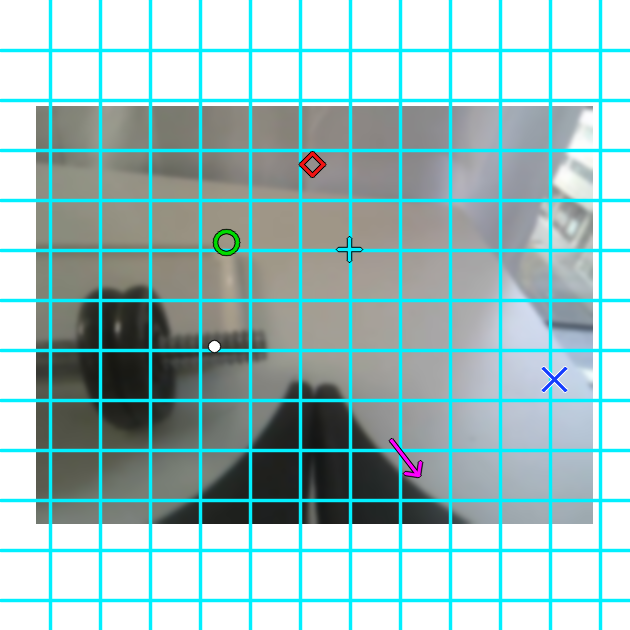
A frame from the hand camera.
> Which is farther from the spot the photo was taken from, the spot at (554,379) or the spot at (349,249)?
the spot at (349,249)
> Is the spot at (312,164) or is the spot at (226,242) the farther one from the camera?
the spot at (312,164)
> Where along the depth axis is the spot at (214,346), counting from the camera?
28.9cm
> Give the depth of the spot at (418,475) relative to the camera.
30.1cm
